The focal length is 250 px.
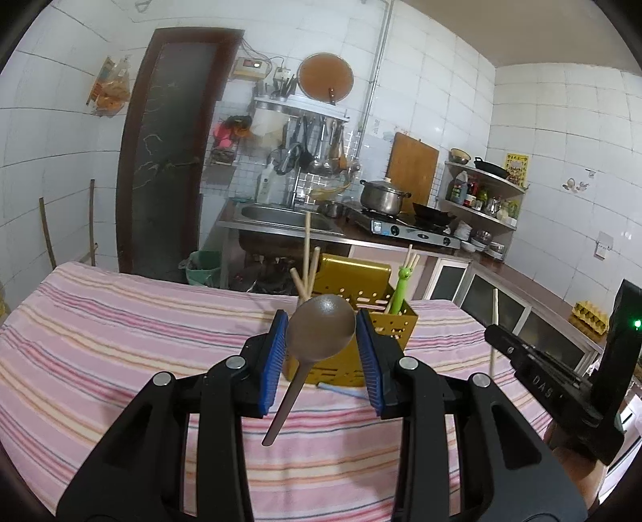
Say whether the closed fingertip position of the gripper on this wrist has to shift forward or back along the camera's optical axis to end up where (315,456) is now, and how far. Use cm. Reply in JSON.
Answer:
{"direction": "forward", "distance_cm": 7.2}

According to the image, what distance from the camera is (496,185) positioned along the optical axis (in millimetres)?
1626

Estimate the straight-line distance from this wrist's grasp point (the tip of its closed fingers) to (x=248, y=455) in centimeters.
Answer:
19.6

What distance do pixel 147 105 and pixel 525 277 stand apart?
2.894 meters

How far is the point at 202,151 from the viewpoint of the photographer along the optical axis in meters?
1.304

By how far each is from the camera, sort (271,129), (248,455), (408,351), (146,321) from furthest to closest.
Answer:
(271,129), (408,351), (146,321), (248,455)

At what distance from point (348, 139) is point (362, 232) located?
670 mm

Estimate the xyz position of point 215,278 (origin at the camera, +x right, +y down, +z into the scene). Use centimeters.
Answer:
(-55.4, 11.5, 121.1)

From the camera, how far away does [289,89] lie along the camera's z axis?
125.6 cm

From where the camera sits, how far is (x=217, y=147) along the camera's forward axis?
1243 mm

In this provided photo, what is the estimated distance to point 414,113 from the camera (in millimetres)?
1552

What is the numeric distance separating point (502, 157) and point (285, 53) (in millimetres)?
1983

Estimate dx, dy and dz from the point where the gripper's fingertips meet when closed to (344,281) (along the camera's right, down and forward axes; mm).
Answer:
(34, 1, 219)

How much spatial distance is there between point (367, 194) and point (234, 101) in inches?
39.01

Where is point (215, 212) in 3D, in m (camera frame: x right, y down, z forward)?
(-0.671, -0.275, 1.456)

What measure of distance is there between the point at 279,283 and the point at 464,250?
1.320m

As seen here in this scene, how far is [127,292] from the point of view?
0.356 metres

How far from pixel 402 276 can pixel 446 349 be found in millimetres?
236

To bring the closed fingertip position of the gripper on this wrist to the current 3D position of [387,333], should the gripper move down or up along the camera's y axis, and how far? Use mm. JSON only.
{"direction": "down", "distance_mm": 62}

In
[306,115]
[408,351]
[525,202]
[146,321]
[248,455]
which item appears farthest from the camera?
[525,202]

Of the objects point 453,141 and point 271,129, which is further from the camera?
point 453,141

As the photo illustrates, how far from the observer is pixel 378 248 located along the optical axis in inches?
46.51

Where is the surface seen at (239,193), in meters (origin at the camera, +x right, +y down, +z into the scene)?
(-0.509, -0.388, 1.452)

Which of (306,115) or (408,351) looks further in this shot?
(306,115)

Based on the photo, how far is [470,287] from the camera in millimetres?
1442

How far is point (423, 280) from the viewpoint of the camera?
1436 millimetres

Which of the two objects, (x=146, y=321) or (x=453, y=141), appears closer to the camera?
(x=146, y=321)
